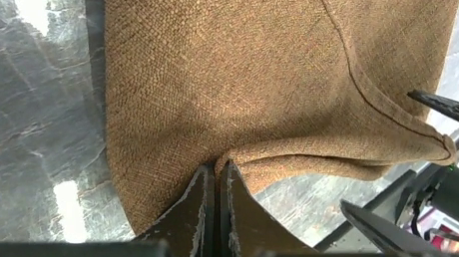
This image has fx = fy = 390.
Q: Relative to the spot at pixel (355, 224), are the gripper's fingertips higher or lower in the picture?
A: Higher
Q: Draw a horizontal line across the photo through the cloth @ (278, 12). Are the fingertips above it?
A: No
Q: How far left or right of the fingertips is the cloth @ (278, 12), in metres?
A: Right: 0.02 metres
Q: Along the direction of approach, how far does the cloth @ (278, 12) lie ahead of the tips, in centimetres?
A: ~5 centimetres
